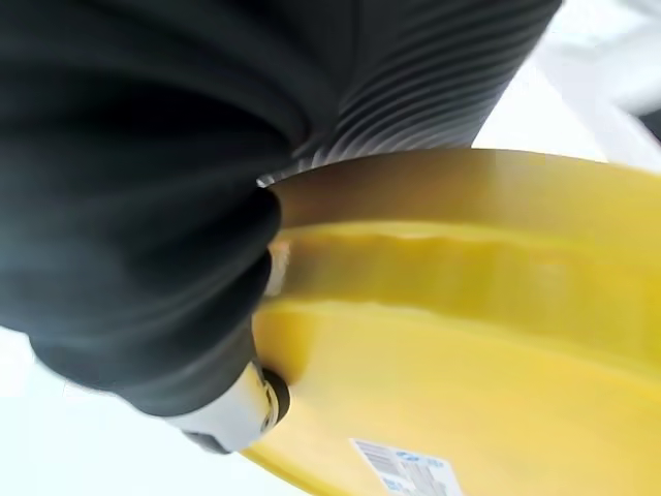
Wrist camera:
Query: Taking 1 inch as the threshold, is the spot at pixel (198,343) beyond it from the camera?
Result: Yes
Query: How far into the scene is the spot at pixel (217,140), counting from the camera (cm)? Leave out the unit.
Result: 5.4
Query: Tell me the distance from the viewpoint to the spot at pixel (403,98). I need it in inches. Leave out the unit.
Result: 4.4
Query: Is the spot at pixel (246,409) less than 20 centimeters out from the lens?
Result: Yes
